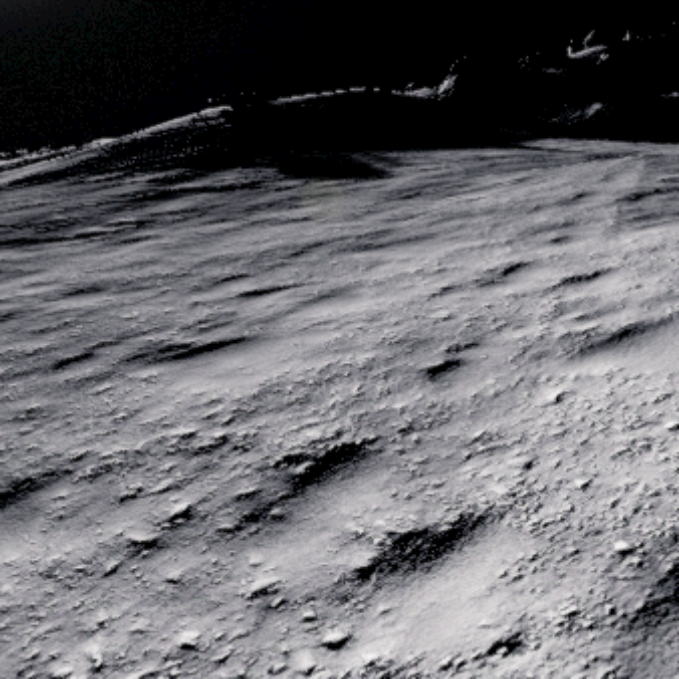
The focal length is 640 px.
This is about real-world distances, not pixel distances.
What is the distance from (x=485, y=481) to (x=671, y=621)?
4.29ft

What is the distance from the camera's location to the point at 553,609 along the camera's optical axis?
7.65ft

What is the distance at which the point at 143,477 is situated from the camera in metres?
4.31

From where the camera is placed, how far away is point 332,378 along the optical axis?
514cm

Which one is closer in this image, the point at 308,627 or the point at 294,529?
the point at 308,627

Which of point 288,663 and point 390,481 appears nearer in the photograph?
point 288,663

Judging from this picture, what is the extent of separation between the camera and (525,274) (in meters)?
6.80

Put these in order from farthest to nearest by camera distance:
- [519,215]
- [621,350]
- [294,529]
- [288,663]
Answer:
[519,215], [621,350], [294,529], [288,663]

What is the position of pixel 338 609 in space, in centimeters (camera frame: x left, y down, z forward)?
(-1, 115, 278)

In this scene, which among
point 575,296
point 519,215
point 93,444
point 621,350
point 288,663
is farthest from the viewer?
point 519,215

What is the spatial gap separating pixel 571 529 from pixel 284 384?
296cm

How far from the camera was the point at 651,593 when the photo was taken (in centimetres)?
222

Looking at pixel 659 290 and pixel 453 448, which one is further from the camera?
pixel 659 290

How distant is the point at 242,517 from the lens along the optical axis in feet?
11.8

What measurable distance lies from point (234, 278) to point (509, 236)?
12.9 ft

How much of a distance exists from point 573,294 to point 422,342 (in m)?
1.57

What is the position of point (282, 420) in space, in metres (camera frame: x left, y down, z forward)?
(0.37, 0.56, 4.62)

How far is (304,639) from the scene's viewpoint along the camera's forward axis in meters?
2.68

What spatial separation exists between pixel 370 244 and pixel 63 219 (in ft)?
29.3

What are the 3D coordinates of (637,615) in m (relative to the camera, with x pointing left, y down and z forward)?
(-1.05, 0.97, 2.15)

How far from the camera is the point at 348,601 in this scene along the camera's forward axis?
9.22 ft

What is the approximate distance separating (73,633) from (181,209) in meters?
13.3

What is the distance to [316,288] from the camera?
813 cm
